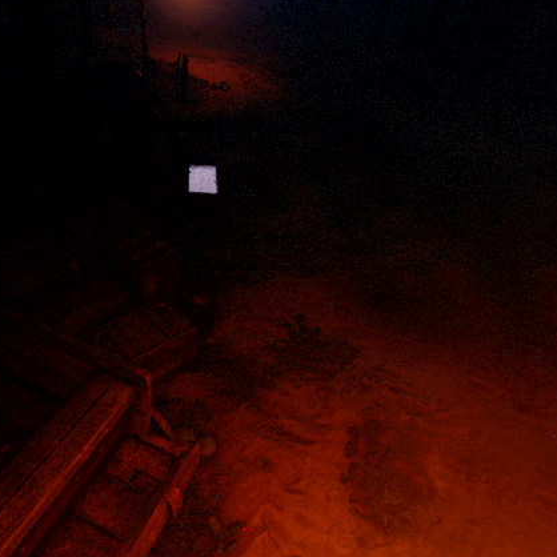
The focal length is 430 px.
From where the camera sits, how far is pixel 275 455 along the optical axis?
14.4 feet

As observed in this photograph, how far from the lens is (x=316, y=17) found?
19.2 meters

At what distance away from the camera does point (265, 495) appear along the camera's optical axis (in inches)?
160

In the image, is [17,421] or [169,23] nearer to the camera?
[17,421]

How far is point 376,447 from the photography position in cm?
458

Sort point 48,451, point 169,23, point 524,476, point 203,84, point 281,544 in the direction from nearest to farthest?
1. point 48,451
2. point 281,544
3. point 524,476
4. point 203,84
5. point 169,23

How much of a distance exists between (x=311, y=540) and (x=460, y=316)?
3.98m

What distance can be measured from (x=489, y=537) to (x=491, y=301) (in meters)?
3.67

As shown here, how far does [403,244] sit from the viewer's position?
7716 mm

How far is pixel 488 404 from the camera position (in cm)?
527

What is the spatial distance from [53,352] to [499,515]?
14.4ft

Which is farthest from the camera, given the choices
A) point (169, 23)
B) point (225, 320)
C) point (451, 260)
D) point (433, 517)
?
point (169, 23)

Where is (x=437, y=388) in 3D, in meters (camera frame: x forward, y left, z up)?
(5.36, -1.95, -1.36)

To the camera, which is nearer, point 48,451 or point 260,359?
point 48,451

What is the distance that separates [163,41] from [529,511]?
18.5m

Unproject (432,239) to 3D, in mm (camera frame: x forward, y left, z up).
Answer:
(8000, -2804, 715)

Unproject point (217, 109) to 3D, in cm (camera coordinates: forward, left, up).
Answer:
(1174, 170, 465)

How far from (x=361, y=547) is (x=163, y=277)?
11.3 ft

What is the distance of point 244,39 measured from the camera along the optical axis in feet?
61.0

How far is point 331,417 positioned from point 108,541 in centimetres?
268

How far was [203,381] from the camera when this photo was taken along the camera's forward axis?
4928 mm

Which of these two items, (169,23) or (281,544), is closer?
(281,544)

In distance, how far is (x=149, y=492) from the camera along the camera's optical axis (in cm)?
299
